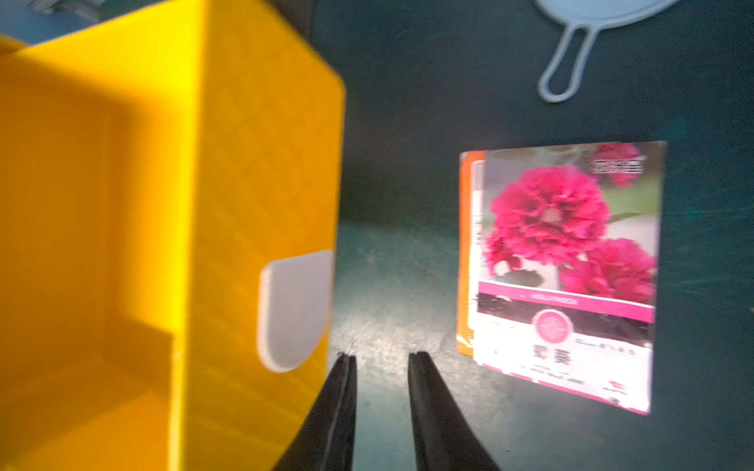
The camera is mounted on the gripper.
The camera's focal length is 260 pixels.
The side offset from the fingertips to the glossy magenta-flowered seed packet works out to 14 cm to the right.
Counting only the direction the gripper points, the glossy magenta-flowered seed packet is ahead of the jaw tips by 11 cm.
